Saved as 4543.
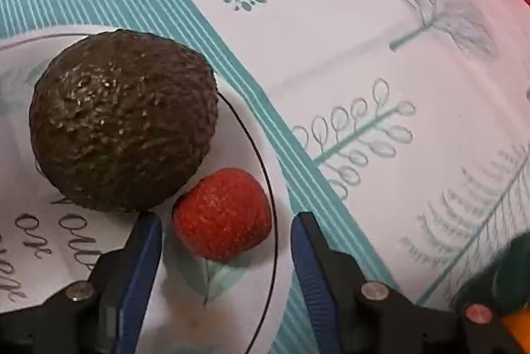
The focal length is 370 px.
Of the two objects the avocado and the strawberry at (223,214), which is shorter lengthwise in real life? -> the strawberry
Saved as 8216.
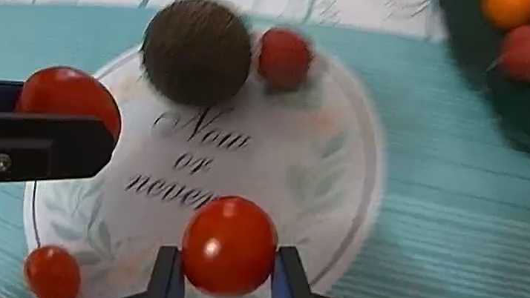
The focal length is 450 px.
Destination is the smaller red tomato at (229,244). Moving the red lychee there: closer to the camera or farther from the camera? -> closer
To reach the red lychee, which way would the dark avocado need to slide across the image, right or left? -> right
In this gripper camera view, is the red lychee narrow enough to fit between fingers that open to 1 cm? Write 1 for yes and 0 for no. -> 0
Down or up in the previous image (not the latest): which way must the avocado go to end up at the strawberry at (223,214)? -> down
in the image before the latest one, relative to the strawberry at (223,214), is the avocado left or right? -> left
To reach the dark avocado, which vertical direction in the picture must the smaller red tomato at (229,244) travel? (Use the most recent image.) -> up
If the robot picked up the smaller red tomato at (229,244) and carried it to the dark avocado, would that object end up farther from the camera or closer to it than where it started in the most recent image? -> farther
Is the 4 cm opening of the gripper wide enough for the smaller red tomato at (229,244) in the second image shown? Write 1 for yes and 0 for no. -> 1
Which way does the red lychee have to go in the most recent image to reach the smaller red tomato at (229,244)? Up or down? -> down
